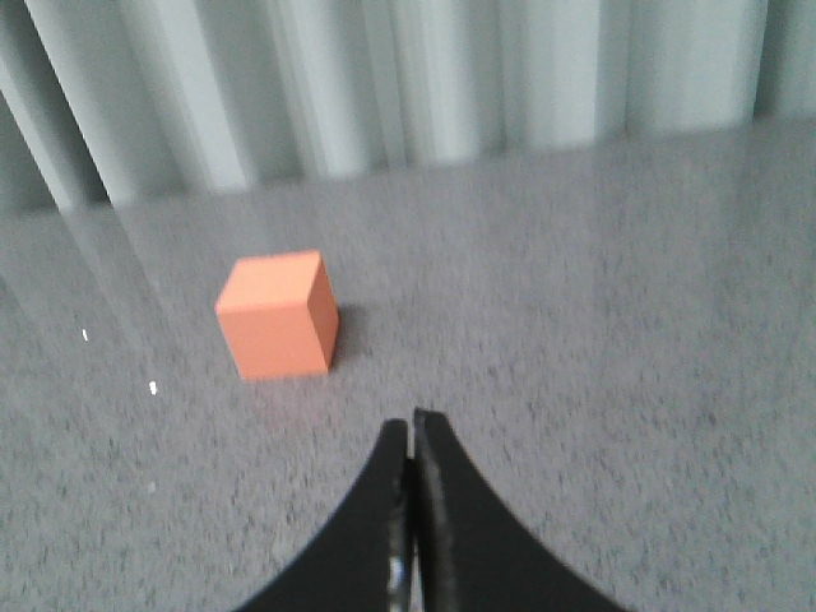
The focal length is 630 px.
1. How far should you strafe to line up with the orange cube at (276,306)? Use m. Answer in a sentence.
To line the gripper up with the orange cube at (276,306), it needs to move 0.085 m to the left.
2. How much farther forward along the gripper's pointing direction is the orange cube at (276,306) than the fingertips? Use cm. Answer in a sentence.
Only counting the approach direction, the orange cube at (276,306) is forward of the fingertip plane by 26.8 cm.
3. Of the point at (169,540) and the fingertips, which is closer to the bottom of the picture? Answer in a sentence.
The point at (169,540) is nearer the bottom of the picture than the fingertips.
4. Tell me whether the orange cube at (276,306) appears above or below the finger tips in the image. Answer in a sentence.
The orange cube at (276,306) appears above the finger tips in the image.
